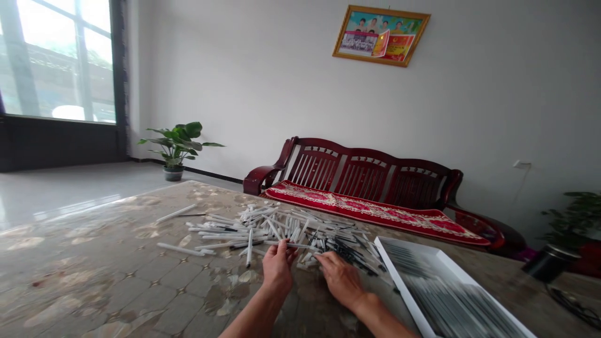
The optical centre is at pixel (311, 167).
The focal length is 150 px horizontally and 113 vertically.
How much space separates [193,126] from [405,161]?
218.6 centimetres

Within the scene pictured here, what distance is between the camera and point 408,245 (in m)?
0.580

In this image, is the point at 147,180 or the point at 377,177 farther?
the point at 147,180

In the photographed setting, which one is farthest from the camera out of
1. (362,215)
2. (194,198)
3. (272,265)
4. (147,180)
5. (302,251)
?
(147,180)

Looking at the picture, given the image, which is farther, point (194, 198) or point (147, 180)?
point (147, 180)

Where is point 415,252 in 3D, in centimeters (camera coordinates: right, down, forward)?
(38.4, 41.9, 54.8)

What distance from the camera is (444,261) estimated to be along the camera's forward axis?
0.524 metres

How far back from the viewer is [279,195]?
3.452 feet

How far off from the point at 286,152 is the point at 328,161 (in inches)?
17.49

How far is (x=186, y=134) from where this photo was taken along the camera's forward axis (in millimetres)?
1516

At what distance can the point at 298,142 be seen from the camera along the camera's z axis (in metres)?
1.501

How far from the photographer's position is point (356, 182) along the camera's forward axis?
4.866 feet

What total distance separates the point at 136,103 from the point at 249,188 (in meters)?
2.080

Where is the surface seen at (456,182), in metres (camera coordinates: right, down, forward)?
(1.395, 0.197, 1.428)

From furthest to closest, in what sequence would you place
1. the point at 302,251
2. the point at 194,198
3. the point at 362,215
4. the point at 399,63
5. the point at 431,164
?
1. the point at 431,164
2. the point at 399,63
3. the point at 362,215
4. the point at 194,198
5. the point at 302,251

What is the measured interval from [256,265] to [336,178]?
117.9 centimetres

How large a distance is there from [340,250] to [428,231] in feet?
2.923

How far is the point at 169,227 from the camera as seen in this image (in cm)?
44.5

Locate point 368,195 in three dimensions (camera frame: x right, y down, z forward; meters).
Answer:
(0.559, 0.371, 1.471)

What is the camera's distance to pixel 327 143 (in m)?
1.525

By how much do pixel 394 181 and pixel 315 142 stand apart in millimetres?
954

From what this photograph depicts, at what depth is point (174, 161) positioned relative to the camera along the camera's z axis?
1.391m

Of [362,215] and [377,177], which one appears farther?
[377,177]
